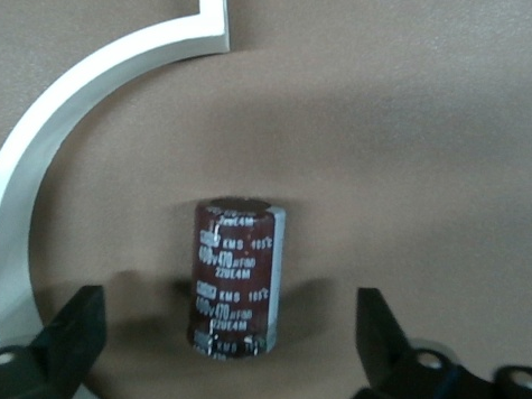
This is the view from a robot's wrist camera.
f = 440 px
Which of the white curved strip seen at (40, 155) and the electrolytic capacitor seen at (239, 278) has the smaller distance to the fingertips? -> The electrolytic capacitor
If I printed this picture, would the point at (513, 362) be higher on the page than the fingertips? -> No
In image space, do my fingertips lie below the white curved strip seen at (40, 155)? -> Yes
